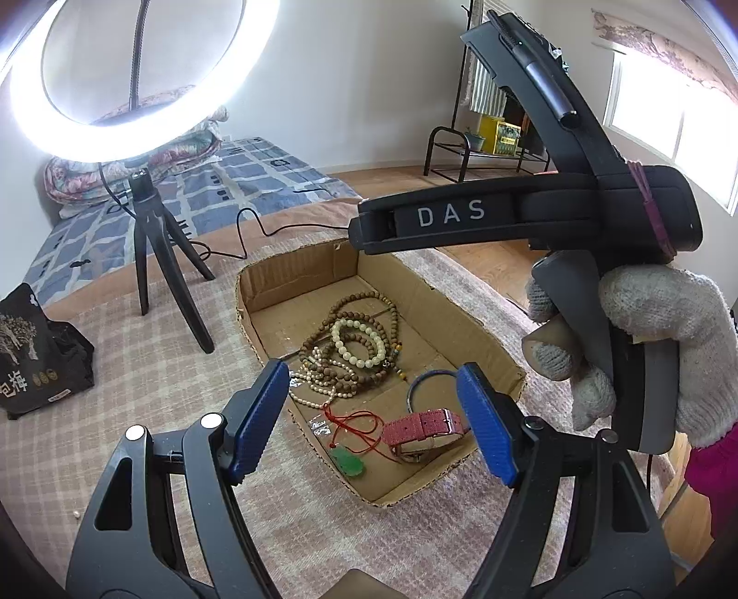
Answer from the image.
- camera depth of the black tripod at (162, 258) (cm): 23.1
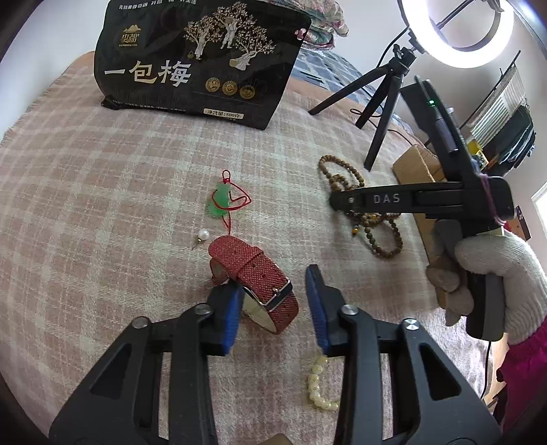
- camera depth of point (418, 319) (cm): 17.7
